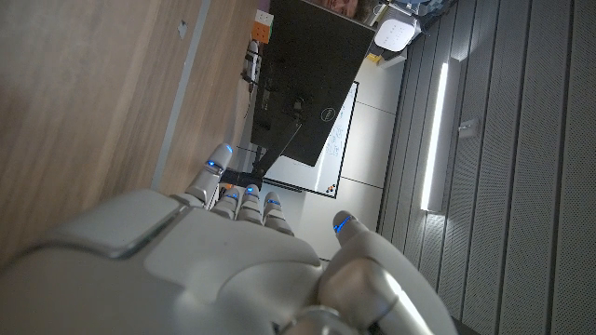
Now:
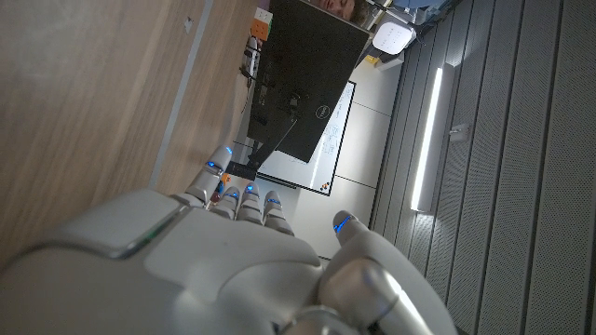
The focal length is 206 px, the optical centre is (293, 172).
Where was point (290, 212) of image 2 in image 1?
[296, 216]
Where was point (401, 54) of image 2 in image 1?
[404, 51]
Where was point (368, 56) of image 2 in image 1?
[370, 54]
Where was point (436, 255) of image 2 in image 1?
[449, 256]
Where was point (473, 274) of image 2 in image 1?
[490, 277]
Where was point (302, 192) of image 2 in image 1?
[307, 195]
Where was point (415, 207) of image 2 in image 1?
[425, 207]
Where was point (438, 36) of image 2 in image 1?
[441, 31]
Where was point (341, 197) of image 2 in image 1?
[347, 199]
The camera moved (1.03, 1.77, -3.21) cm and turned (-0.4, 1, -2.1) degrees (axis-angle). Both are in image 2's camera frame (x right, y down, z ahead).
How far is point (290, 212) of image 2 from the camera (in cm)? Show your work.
Match in image 1: (296, 216)
Lens distortion: small
Corrected for the turn = (296, 216) rotated by (0.4, -1, 2.1) degrees = (291, 215)
Shift in y = 215 - 212 = 3 px, too small to triangulate
Depth by eye ≈ 220.6 cm
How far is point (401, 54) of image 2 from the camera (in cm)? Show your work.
Match in image 1: (404, 51)
Lens distortion: small, but non-square pixels can throw off triangulation
Depth by eye ≈ 237.2 cm
